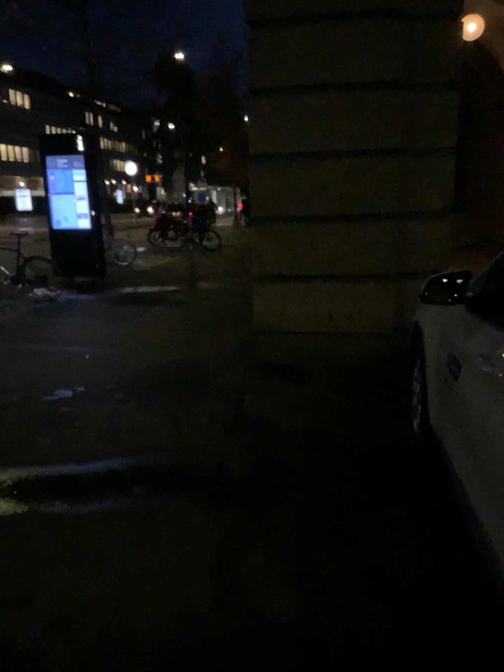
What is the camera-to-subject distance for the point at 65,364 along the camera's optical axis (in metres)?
4.88

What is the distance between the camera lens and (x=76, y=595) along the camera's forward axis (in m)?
2.09

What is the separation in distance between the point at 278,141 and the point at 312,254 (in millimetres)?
976

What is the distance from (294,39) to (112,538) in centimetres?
387

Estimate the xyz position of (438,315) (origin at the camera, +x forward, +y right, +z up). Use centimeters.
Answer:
(250, 83, 6)

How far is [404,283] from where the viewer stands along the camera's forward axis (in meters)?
4.84

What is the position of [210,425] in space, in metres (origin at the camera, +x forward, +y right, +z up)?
(3.72, -0.27, -0.64)

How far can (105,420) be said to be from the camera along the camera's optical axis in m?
3.76

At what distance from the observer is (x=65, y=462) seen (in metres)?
3.16

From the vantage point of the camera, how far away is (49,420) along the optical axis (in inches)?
147

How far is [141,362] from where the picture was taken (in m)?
4.98

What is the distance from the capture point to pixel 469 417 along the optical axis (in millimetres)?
1999

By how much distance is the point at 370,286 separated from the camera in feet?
16.0

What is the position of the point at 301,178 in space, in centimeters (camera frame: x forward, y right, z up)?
(471, 43, 126)
